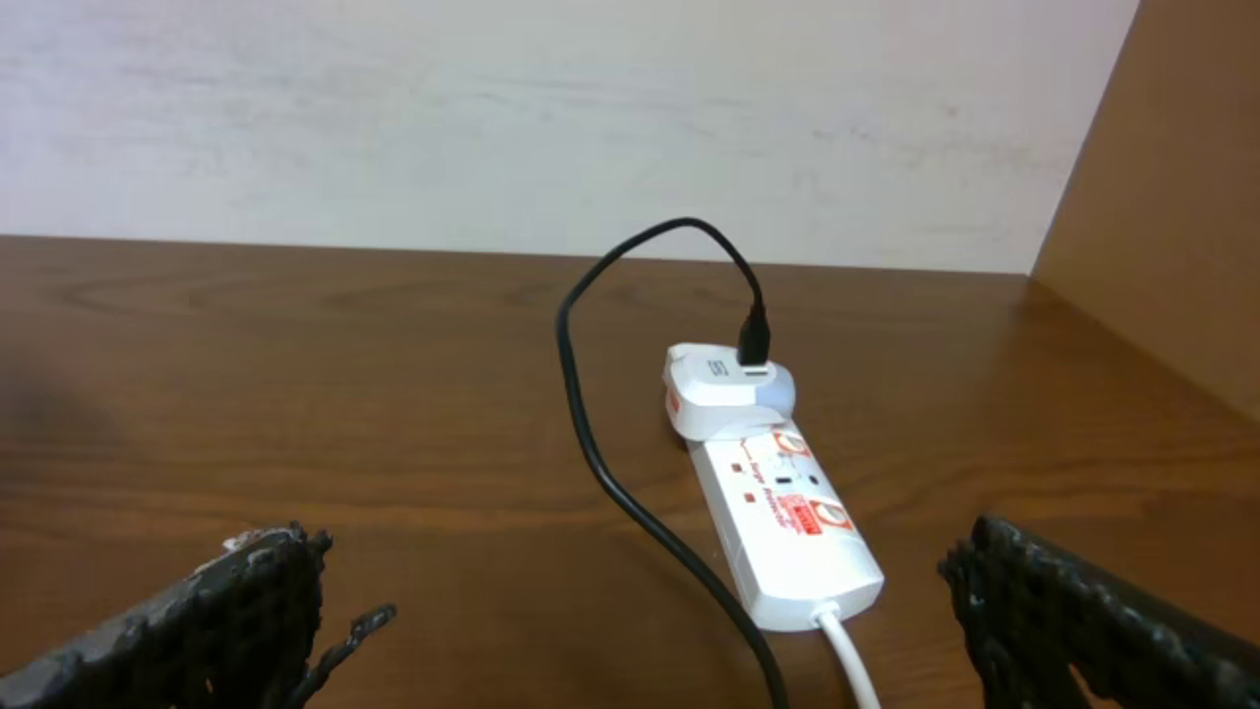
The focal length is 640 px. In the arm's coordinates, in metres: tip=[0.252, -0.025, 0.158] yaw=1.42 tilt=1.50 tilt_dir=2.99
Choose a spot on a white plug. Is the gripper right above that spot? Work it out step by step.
White plug: at (719, 386)
Where the gripper would land: below the image
Offset right in the image: about 0.058 m
Offset up in the image: about 0.230 m
Image right, in the arm's axes = (cos(yaw), sin(yaw)) = (cos(1.42), sin(1.42)) = (0.150, 0.989)
Image up, in the arm's axes = (-sin(yaw), cos(yaw)) = (-0.989, 0.150)
Move = offset right * image right + offset up * image up = 0.058 * (0.150, 0.989) + 0.230 * (-0.989, 0.150) = (-0.219, 0.092) m
Goal = tip + move = (0.252, -0.025) + (-0.219, 0.092) = (0.033, 0.067) m
Distance to move = sqrt((-0.219)^2 + 0.092^2) = 0.238 m
Lined up (within 0.02 m)? 0.238 >= 0.02, so no
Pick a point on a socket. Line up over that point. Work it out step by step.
Socket: at (792, 516)
Where the gripper would land: below the image
Offset right in the image: about 0.091 m
Offset up in the image: about 0.168 m
Image right, in the arm's axes = (cos(yaw), sin(yaw)) = (cos(1.42), sin(1.42)) = (0.150, 0.989)
Image up, in the arm's axes = (-sin(yaw), cos(yaw)) = (-0.989, 0.150)
Move = offset right * image right + offset up * image up = 0.091 * (0.150, 0.989) + 0.168 * (-0.989, 0.150) = (-0.153, 0.115) m
Goal = tip + move = (0.252, -0.025) + (-0.153, 0.115) = (0.099, 0.090) m
Distance to move = sqrt((-0.153)^2 + 0.115^2) = 0.191 m
Lined up already (within 0.02 m)? 0.191 >= 0.02, so no
